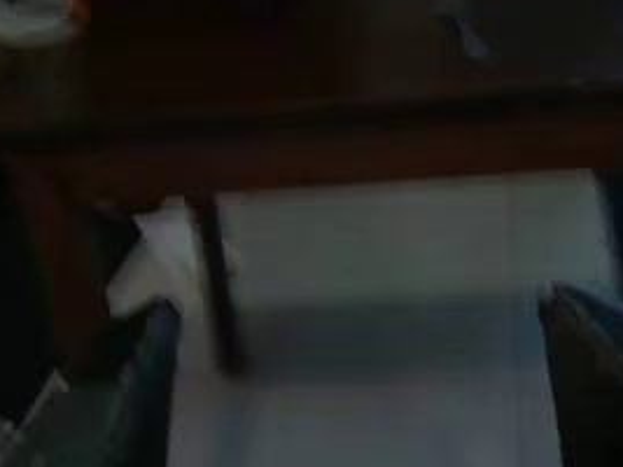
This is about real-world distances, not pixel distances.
Question: Calculate the distance from pixel (607, 332) to pixel (155, 356). No need to be exact.
Answer: 4 cm.

Question: How far apart, point to point, are pixel (614, 328) and pixel (43, 463)? No need to be exact.
Answer: 5 cm.

Question: In this picture, how far from the camera is pixel (596, 330)? No need to be exact.
Answer: 9 cm.

Question: Find the depth of pixel (155, 356). No need to be exact.
Answer: 10 cm.

Question: If you measured from the camera, would pixel (563, 377) or pixel (43, 463) be closer?
Answer: Pixel (43, 463).

Question: Can you tell how far pixel (614, 328) is from the camera? No need to be exact.
Answer: 9 cm.

Question: Give me the range from the camera to pixel (607, 332). No need to be exact.
Answer: 9 cm.

